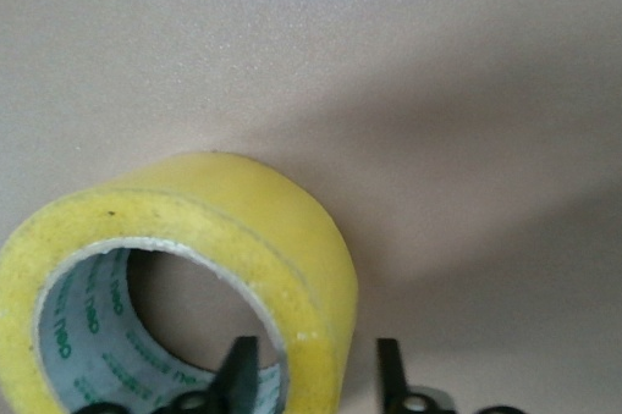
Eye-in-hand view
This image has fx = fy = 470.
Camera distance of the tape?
roughly 15.6 centimeters
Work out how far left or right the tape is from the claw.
left: 8.3 centimeters
